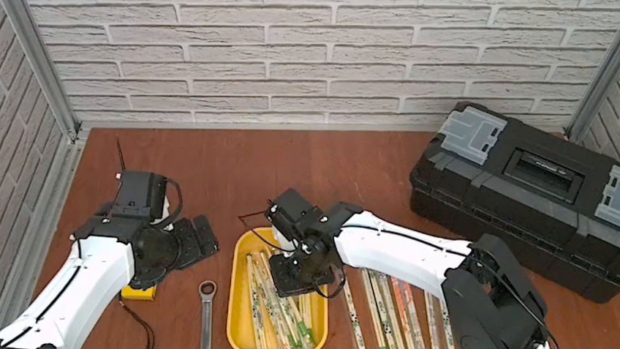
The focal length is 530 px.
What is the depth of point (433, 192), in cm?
98.3
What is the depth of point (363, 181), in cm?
114.1
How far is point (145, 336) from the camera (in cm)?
91.9
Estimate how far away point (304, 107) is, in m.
1.233
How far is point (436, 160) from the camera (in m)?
0.956
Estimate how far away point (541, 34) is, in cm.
108.7
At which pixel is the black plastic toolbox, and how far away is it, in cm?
(594, 224), 86.0 cm
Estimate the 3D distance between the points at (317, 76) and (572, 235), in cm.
59.7
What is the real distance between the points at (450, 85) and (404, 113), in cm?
12.2
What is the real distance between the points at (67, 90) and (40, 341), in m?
0.854
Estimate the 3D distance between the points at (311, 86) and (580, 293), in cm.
67.7
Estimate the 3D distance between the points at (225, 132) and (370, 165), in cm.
34.8
